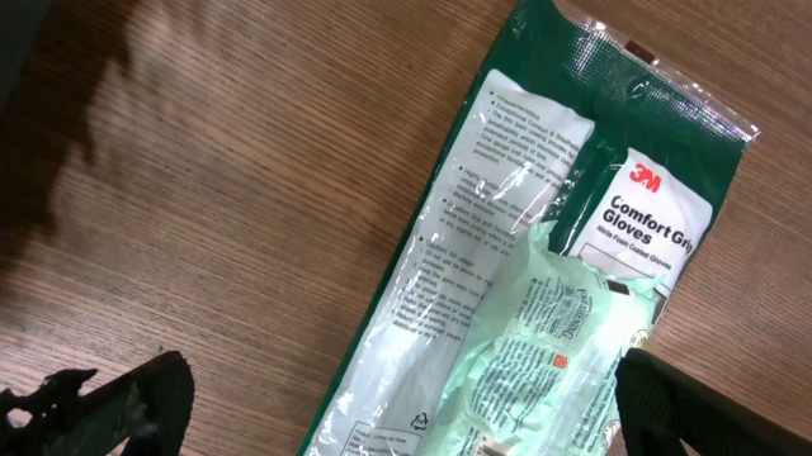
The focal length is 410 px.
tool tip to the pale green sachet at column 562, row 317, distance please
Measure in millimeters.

80 mm

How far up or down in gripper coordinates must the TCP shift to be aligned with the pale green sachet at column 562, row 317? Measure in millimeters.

down by 23 mm

